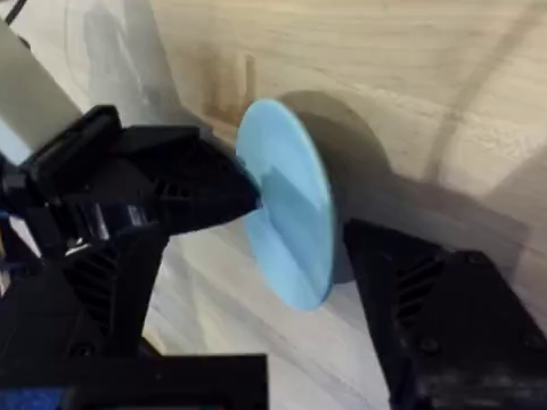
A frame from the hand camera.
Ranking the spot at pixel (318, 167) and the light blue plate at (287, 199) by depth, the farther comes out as the light blue plate at (287, 199).
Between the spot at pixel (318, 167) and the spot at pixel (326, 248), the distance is 37 mm.
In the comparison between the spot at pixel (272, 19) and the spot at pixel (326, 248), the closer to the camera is the spot at pixel (326, 248).
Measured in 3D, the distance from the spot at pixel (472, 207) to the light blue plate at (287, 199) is 87 mm.
